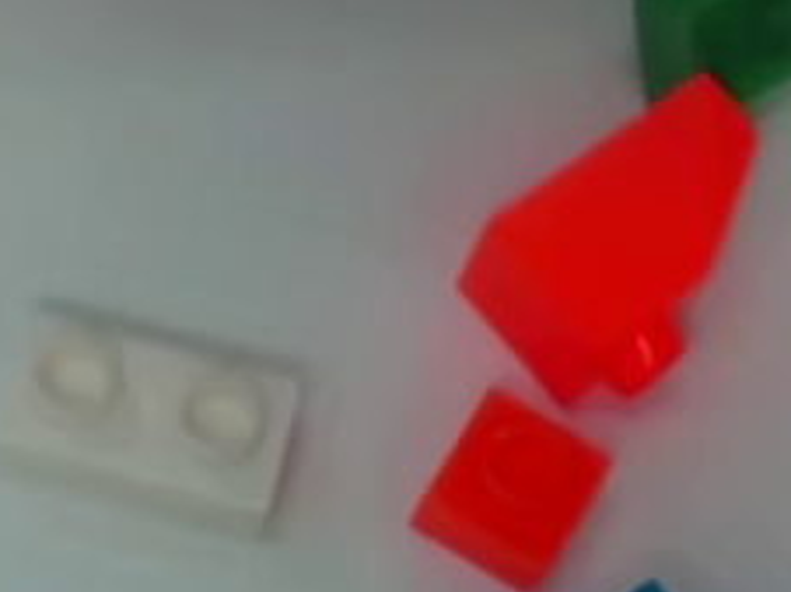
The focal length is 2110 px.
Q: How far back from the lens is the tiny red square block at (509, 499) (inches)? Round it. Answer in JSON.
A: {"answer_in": 9}
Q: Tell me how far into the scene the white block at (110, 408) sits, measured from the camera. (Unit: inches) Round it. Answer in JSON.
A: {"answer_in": 9}
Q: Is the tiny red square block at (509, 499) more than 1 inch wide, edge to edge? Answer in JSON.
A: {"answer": false}
